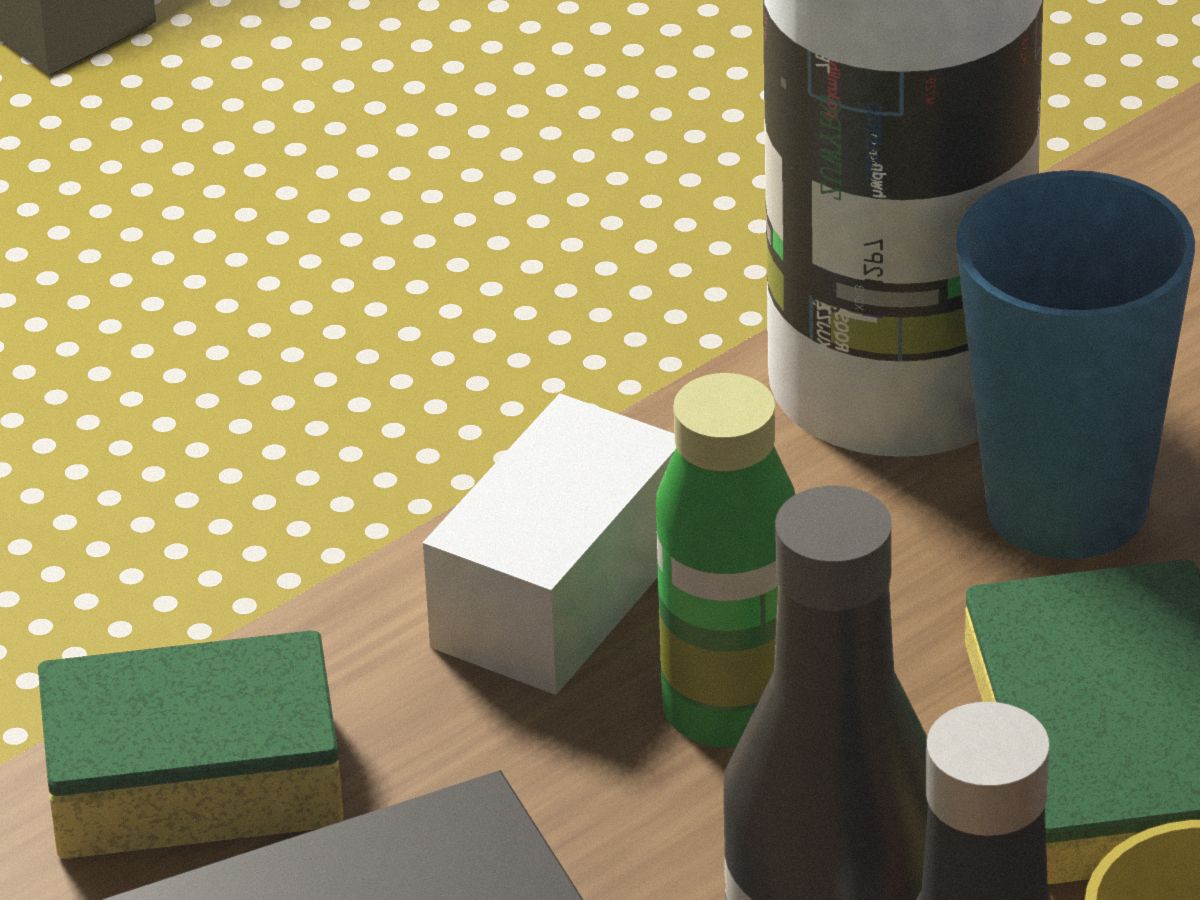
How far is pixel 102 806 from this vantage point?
65.06 inches

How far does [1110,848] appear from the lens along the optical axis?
1637mm

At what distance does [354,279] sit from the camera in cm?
294.3

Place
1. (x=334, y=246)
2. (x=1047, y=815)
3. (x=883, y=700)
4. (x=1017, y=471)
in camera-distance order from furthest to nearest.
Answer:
1. (x=334, y=246)
2. (x=1017, y=471)
3. (x=1047, y=815)
4. (x=883, y=700)

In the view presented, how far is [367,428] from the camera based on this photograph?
2.847 meters

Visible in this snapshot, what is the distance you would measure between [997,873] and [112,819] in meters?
0.381

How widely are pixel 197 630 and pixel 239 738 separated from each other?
107.7 centimetres

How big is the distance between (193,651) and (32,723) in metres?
1.008

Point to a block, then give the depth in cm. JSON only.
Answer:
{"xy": [549, 545], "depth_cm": 170.4}

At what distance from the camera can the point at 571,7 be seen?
3.129 metres

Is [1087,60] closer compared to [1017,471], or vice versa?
[1017,471]

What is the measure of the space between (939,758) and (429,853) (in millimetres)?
288

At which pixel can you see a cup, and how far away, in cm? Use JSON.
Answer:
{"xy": [1072, 352], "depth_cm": 169.2}

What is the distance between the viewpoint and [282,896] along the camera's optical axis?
1592mm

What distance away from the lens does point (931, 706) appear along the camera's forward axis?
1.707 metres

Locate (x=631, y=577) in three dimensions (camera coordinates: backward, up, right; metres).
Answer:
(-1.739, -0.040, 0.010)

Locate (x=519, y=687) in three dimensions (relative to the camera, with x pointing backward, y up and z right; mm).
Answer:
(-1720, -74, -25)

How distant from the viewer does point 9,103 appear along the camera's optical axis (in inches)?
121.04

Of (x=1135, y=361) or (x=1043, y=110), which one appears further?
(x=1043, y=110)
